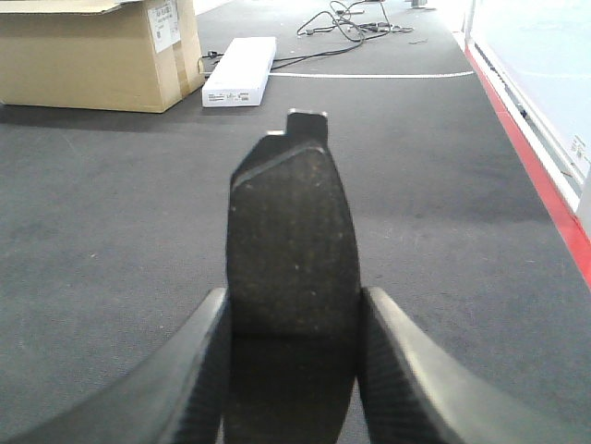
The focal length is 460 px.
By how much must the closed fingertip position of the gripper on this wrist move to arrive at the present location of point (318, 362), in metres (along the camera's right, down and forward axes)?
(0.006, 0.012, 0.003)

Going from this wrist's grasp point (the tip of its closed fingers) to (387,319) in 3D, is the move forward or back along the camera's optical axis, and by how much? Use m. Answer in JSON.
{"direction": "back", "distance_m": 0.022}

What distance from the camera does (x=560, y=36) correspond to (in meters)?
0.825

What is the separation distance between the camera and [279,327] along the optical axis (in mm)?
120

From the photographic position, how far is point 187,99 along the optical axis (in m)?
1.171

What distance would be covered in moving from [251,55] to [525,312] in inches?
42.39

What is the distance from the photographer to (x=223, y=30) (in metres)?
1.968

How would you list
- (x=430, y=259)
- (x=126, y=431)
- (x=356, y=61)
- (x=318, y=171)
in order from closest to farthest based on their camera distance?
(x=126, y=431)
(x=318, y=171)
(x=430, y=259)
(x=356, y=61)

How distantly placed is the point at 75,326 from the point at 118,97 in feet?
2.379

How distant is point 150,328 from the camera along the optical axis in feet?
1.614

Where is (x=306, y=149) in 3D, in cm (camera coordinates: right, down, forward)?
(0.3, -1.5, 11.9)

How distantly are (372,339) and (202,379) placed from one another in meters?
0.040

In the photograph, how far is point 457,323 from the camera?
480 millimetres

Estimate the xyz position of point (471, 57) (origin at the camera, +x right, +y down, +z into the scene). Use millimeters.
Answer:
(538, -458, 1407)

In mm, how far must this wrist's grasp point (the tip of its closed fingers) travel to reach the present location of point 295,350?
8

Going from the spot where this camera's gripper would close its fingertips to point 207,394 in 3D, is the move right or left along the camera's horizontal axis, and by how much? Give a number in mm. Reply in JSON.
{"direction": "left", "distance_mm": 17}

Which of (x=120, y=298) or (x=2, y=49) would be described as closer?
(x=120, y=298)

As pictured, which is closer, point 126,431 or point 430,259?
point 126,431

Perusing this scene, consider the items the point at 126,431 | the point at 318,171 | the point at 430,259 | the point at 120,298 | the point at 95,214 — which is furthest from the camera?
the point at 95,214

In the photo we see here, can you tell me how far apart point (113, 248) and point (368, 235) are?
348 millimetres

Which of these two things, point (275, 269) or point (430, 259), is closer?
point (275, 269)

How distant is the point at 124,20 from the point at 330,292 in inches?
40.27

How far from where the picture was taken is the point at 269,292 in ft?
0.394

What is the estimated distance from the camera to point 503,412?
0.066 metres

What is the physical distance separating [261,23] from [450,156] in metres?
1.517

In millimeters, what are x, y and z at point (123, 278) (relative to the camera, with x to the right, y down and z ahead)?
(-212, 88, 565)

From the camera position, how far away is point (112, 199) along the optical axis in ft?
2.422
